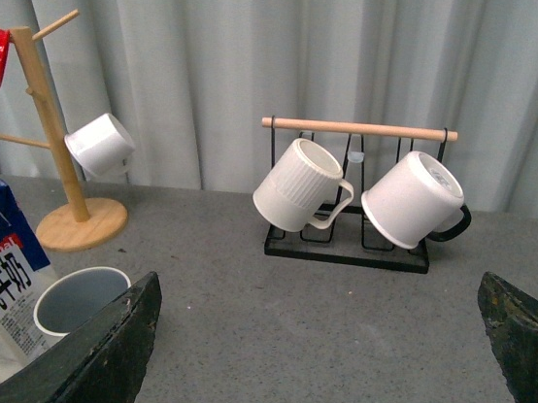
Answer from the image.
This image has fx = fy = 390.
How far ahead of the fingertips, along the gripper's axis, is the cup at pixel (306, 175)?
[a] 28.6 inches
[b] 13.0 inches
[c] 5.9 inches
b
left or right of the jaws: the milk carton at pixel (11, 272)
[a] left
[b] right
a
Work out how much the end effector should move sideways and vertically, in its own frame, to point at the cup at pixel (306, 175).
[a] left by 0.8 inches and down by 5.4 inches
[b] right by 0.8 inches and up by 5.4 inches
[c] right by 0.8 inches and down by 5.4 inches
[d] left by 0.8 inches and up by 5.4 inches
c
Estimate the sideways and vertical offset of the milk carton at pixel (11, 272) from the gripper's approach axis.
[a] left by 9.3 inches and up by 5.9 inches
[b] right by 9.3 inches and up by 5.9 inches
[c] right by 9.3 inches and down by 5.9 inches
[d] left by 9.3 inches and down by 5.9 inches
d
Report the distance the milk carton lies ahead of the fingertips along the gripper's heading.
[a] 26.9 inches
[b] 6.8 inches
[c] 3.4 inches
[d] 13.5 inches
b
